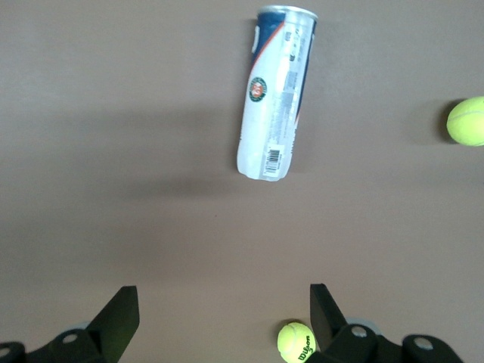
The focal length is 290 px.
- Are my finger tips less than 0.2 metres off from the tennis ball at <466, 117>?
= no
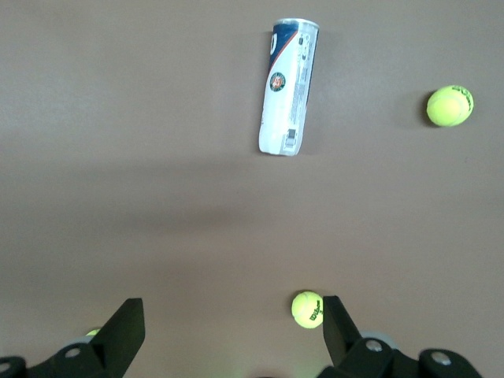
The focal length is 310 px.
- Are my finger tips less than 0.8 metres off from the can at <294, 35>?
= yes
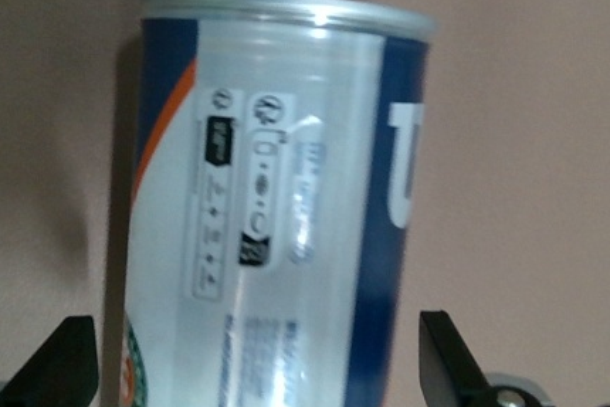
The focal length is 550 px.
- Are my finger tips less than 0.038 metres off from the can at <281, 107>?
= no
